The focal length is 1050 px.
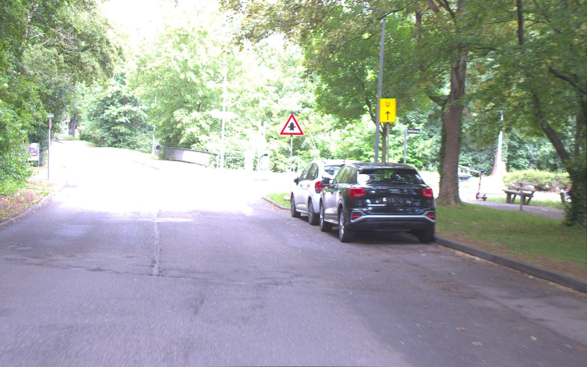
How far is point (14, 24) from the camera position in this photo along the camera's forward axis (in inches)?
942

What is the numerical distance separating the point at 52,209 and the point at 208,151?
128ft

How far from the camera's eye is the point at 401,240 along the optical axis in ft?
68.5

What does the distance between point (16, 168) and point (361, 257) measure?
20.1 m

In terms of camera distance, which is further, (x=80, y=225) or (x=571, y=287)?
(x=80, y=225)

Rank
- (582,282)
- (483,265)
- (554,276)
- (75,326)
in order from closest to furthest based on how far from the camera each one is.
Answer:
(75,326) < (582,282) < (554,276) < (483,265)

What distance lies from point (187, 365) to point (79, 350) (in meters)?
1.14

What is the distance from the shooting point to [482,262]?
54.6ft

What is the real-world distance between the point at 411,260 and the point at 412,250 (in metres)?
2.08

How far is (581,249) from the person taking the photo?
17987mm

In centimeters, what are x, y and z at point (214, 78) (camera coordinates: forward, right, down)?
(7247, -531, -695)

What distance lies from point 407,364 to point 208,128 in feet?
216

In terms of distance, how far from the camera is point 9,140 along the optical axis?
104ft

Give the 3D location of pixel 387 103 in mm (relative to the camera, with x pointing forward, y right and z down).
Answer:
(32696, 3000, -2375)

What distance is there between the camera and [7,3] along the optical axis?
24061 millimetres

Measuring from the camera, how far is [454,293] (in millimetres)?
12477

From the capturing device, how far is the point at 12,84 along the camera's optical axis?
3179cm

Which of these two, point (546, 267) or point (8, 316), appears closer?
point (8, 316)

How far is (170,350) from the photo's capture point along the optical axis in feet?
28.3

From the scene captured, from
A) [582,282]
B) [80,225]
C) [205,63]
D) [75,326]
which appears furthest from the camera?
[205,63]

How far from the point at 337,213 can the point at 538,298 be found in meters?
9.68

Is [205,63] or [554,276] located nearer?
[554,276]

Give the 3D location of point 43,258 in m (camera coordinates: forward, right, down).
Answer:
(16.43, -3.89, 1.23)
